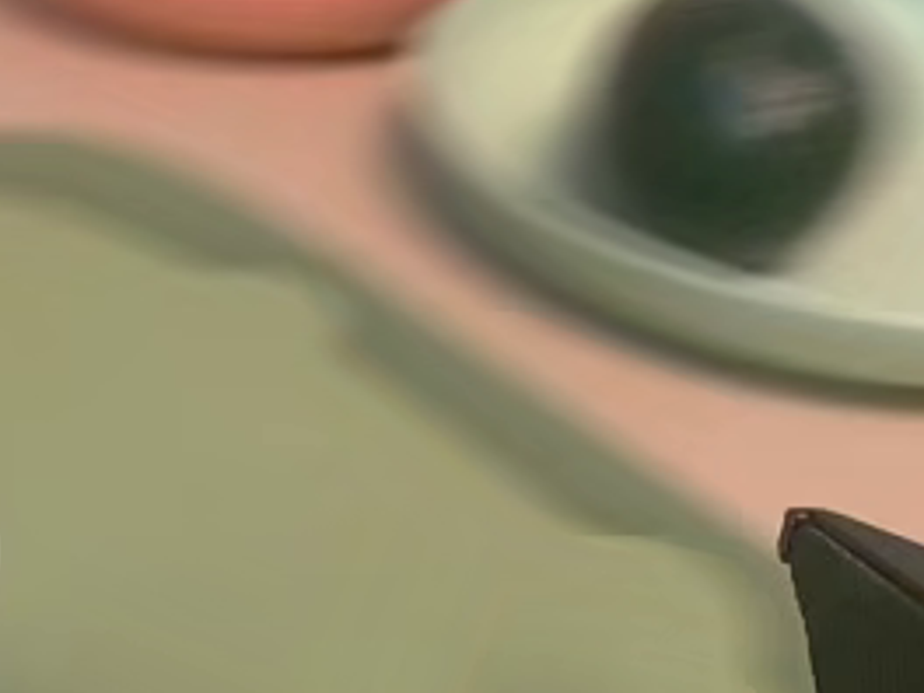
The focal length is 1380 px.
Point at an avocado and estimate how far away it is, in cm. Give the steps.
Position in the image: (740, 110)
Edges: (616, 51), (844, 181)
Apparent size = √((844 - 616)² + (181 - 51)²) = 262 px
Actual size ≈ 4.8 cm
Depth = focal length · actual size / apparent size = 1380 · 4.8 / 262 = 25.3 cm
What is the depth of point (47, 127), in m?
0.323
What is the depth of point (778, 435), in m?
0.236
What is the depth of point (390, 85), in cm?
34.1
